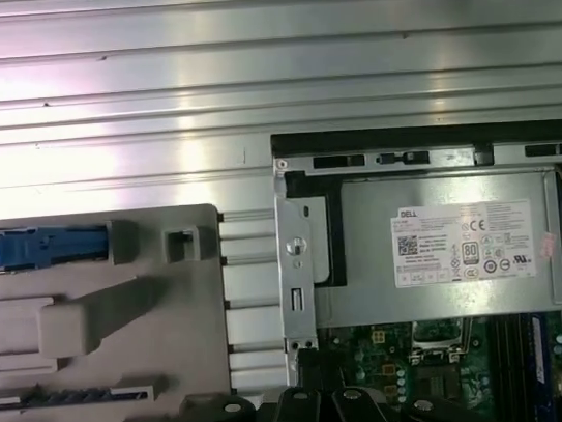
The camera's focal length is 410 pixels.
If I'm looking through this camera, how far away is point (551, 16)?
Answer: 38.6 centimeters
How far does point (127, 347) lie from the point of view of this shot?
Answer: 36.6 centimeters
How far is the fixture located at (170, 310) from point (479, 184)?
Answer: 27.5 centimeters
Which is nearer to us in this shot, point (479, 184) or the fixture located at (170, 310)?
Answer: point (479, 184)
